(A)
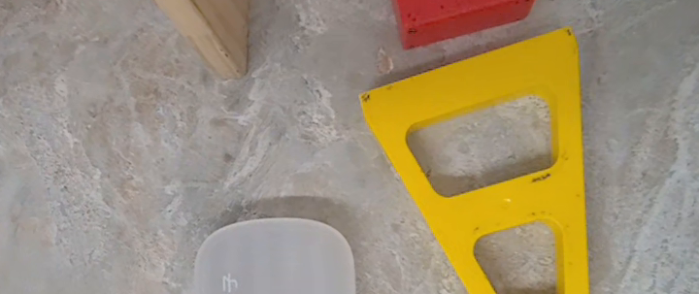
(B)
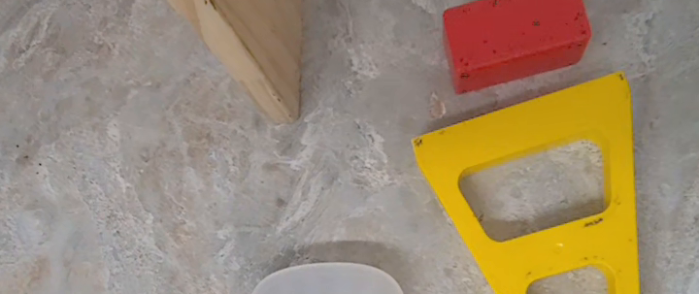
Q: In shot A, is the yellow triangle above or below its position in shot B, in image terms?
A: Above.
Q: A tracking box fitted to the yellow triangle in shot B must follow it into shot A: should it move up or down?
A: Up.
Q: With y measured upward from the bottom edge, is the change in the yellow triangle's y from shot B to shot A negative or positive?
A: Positive.
